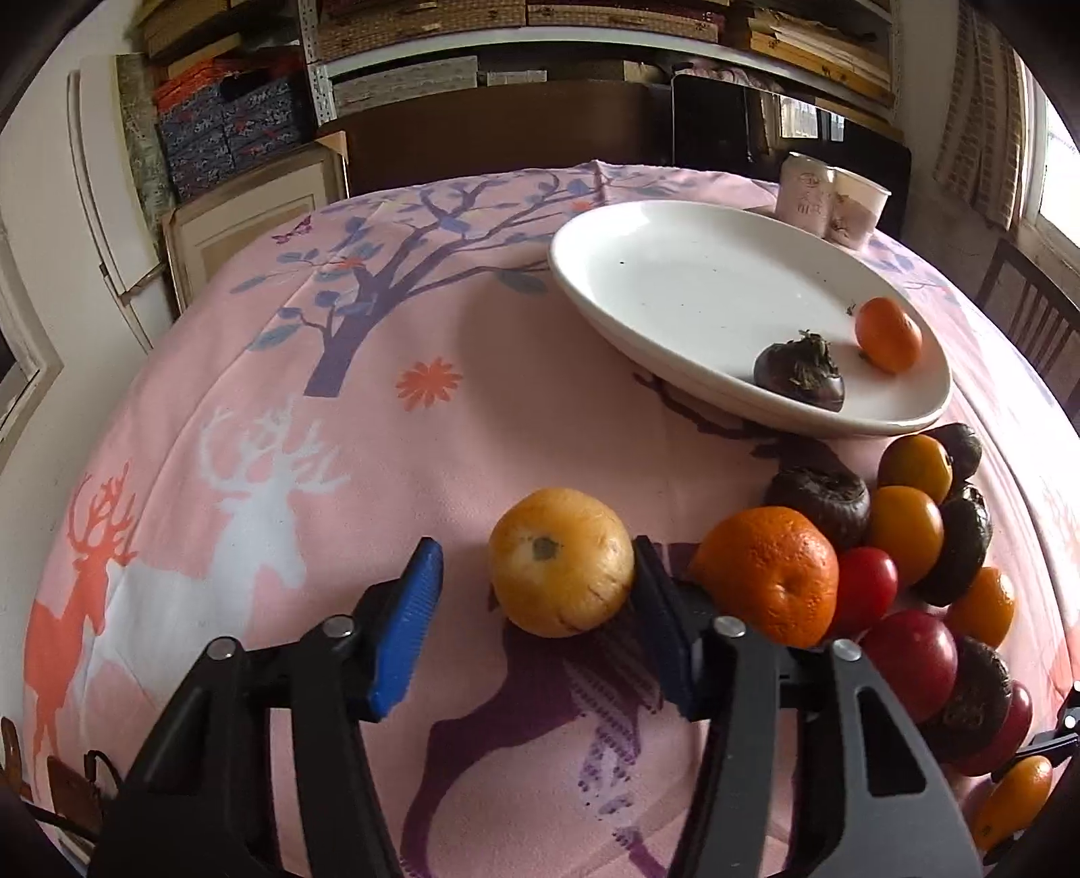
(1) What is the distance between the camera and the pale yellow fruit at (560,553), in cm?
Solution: 10 cm.
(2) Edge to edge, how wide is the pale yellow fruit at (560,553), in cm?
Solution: 4 cm.
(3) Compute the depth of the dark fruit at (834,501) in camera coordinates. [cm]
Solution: 11 cm.
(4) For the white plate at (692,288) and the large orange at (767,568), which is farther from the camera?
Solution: The white plate.
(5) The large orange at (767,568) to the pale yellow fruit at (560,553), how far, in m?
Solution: 0.05 m.
